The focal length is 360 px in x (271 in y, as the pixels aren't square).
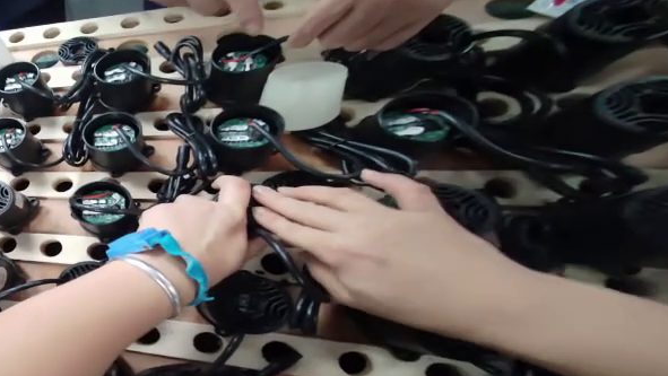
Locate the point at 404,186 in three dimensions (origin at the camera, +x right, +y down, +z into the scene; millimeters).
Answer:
(39, -1, 310)

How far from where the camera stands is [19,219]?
0.956 ft

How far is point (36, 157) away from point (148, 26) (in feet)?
0.886

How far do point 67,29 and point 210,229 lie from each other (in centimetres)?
43.3

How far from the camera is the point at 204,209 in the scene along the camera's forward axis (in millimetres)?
282

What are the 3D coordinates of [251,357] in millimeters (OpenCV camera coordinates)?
(-41, 186, 330)

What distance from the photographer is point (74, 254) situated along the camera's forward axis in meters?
0.316

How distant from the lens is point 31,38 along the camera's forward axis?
0.418 meters

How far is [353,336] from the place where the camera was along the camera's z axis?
37.0cm

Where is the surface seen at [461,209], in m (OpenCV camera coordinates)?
(0.076, 0.022, 0.371)

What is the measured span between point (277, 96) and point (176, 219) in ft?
0.641

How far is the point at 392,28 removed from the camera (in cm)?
38.9

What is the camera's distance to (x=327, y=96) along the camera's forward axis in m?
0.409

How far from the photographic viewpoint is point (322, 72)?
1.312ft

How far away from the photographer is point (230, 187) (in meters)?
0.312
